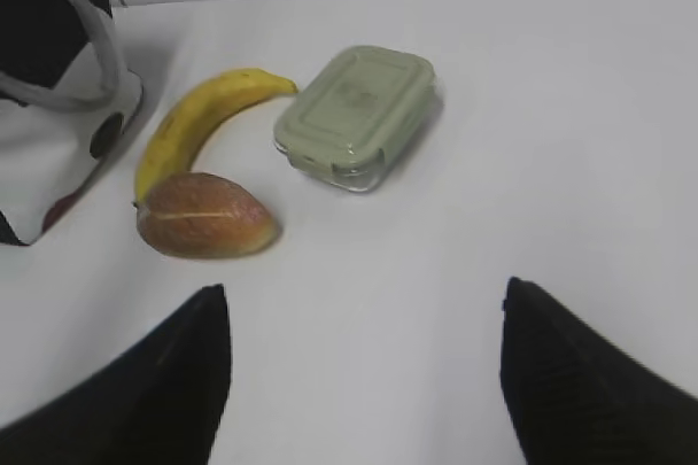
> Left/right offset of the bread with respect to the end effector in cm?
11.3 left
